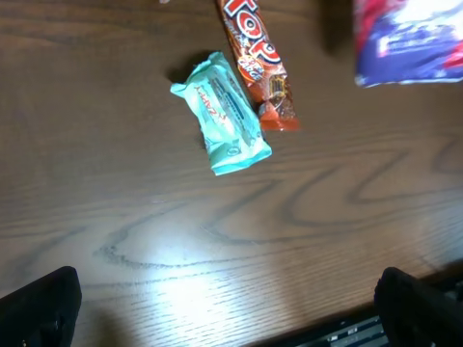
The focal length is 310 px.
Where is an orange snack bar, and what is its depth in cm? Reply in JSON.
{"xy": [258, 61], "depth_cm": 33.3}
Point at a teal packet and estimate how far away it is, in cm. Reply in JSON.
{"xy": [237, 146], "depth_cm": 31.7}
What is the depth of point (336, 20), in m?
0.377
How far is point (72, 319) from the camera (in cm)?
9.8
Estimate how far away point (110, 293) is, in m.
0.341
